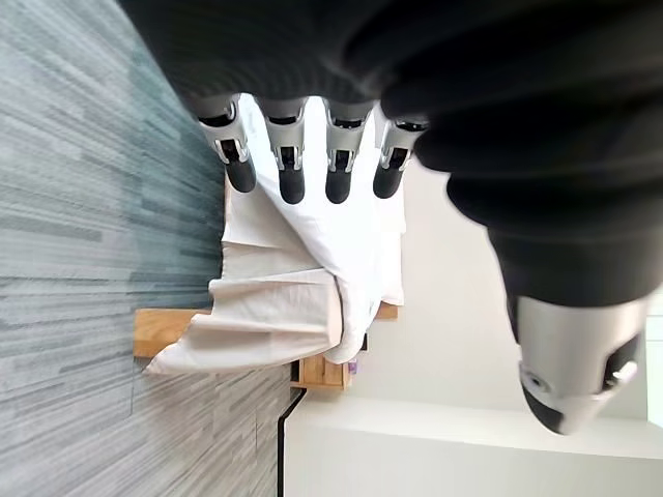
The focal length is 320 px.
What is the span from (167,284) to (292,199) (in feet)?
3.393

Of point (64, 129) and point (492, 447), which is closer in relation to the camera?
point (64, 129)

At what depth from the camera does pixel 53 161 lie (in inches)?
27.54

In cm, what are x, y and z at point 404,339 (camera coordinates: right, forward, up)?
(51.8, 251.8, -57.3)

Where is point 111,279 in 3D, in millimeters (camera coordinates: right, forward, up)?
(-592, 843, -34)

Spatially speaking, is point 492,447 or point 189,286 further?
point 492,447

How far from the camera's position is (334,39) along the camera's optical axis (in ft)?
0.207

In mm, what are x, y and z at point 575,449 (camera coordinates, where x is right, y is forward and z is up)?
(1324, 1787, -1029)

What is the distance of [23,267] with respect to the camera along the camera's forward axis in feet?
2.100

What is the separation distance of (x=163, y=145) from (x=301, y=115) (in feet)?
3.661

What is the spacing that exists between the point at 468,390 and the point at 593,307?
8.579ft

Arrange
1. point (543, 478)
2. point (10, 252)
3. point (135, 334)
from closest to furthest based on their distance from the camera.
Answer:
point (10, 252)
point (135, 334)
point (543, 478)

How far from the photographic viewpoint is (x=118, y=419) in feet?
2.842

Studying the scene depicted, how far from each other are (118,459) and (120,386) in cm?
19.3

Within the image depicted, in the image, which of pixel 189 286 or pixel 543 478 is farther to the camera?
pixel 543 478

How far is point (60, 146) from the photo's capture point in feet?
2.348

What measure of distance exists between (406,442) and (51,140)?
206.6cm

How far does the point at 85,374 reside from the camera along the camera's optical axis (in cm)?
77.1

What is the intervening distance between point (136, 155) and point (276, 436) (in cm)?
178.2

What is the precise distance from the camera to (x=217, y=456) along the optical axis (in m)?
1.350

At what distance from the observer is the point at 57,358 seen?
705mm

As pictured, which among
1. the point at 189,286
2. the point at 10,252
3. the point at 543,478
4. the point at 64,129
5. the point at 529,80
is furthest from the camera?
the point at 543,478

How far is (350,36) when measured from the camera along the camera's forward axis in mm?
61
